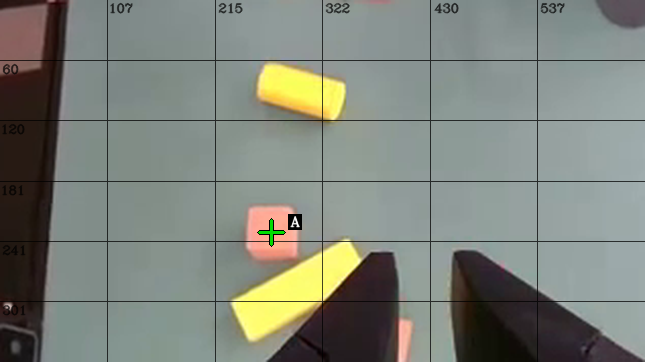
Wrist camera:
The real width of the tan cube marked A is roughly 35 mm.
